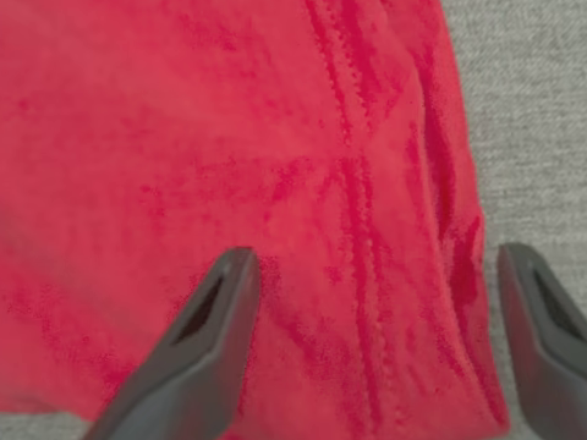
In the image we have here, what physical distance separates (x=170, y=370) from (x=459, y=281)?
0.176 ft

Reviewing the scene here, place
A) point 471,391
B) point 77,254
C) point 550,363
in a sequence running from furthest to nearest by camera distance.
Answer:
point 77,254 → point 471,391 → point 550,363

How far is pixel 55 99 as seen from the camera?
12.6 cm

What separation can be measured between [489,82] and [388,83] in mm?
21

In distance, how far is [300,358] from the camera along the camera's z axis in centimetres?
11.1

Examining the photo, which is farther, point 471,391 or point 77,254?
point 77,254

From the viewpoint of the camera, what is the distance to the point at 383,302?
10.8 cm

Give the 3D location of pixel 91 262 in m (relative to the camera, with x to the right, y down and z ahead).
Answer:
(-0.039, 0.008, 0.122)

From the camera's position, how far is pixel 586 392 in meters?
0.07

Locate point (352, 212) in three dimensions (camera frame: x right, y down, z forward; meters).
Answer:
(0.012, -0.002, 0.114)

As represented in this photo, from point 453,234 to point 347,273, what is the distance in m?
0.02

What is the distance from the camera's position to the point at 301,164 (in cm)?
12.0

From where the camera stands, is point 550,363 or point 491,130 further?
point 491,130

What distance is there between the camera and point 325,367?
0.359 feet

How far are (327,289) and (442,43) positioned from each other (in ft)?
0.18

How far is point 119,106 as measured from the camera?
127 millimetres

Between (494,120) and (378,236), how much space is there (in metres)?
0.03

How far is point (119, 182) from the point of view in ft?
0.41

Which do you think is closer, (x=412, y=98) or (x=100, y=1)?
(x=412, y=98)

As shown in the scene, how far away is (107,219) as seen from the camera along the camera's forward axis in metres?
0.12

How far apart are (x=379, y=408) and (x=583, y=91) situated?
7.2cm

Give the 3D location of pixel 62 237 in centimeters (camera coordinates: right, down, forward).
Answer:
(-4.5, 0.3, 12.3)

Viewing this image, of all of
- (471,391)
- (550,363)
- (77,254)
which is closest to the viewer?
(550,363)
